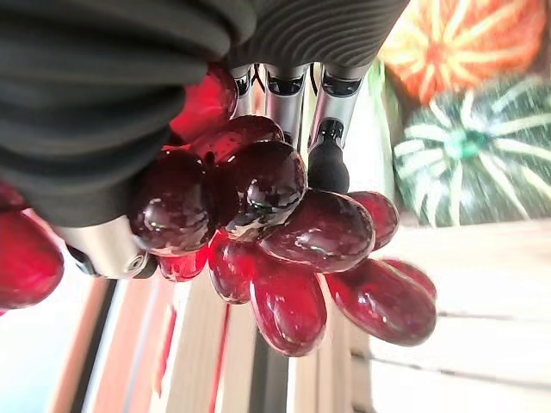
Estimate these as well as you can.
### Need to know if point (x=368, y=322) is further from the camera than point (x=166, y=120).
Yes.

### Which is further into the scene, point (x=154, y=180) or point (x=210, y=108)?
point (x=210, y=108)

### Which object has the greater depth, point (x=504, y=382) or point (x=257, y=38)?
point (x=504, y=382)

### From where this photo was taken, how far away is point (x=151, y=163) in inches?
2.8

